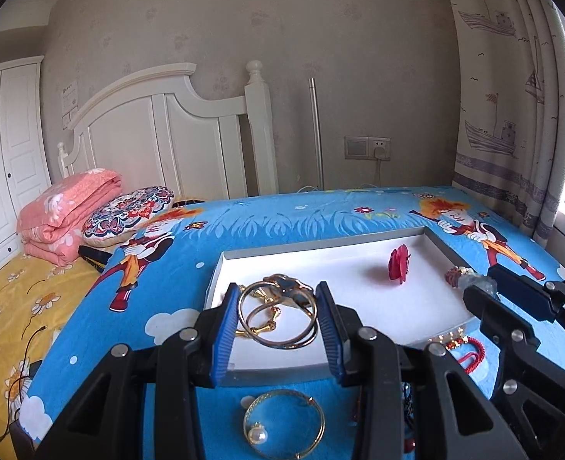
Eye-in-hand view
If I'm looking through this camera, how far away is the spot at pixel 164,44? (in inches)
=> It's roughly 29 inches from the lens.
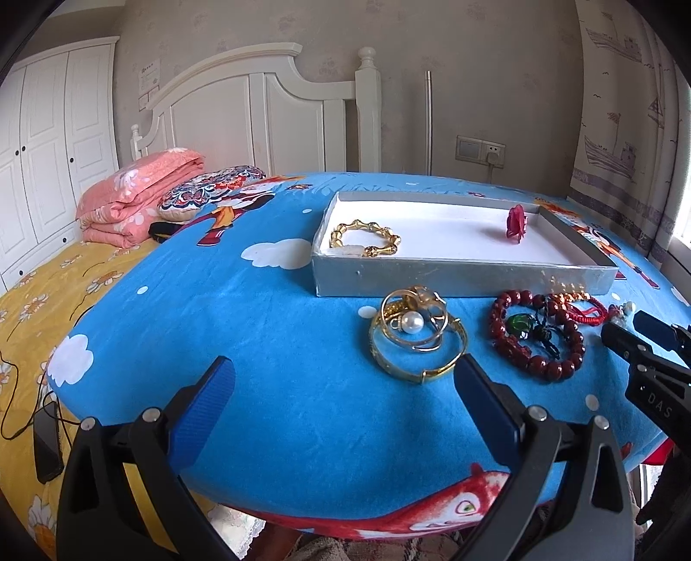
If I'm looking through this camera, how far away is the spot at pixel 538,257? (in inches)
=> It's roughly 9 inches from the lens.
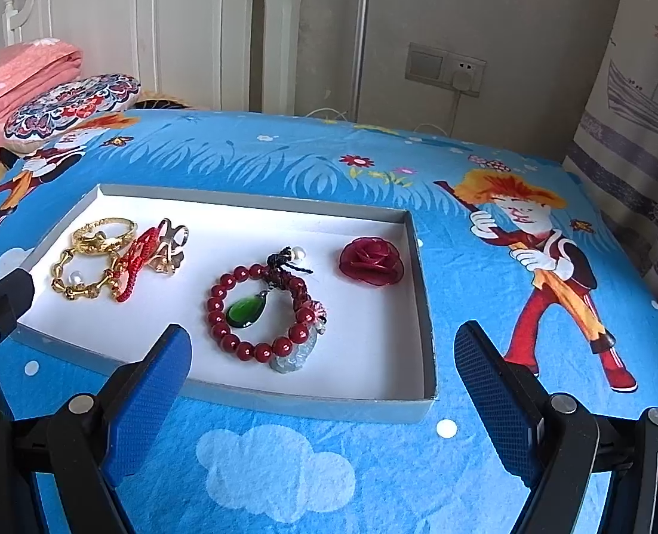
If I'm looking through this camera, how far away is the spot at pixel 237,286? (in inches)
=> It's roughly 10 inches from the lens.
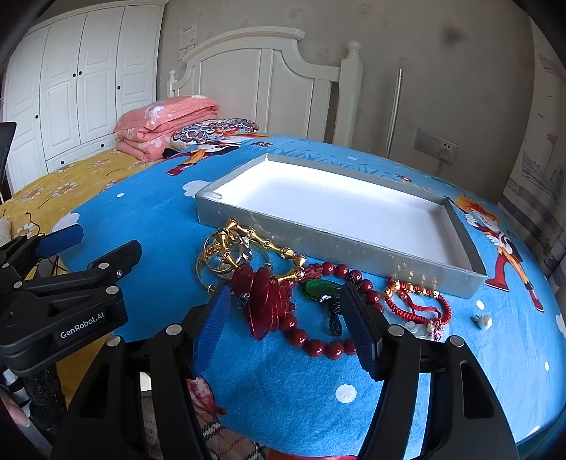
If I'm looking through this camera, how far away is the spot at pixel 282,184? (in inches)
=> It's roughly 12 inches from the lens.
